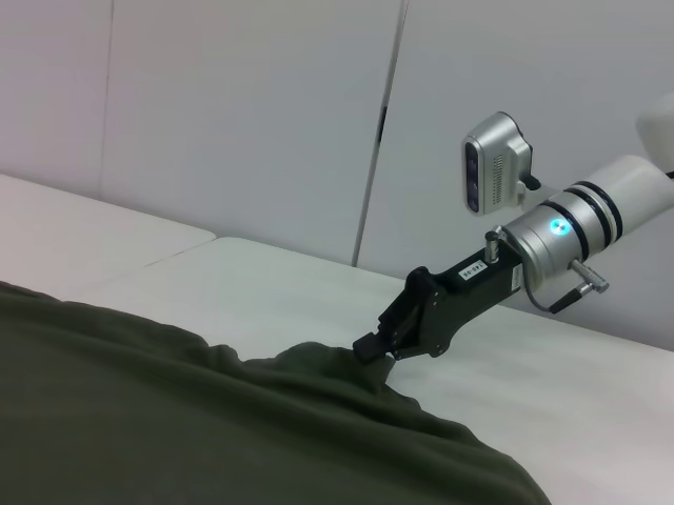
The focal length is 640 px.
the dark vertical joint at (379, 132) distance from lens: 770 mm
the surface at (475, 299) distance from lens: 479 mm
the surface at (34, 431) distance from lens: 377 mm
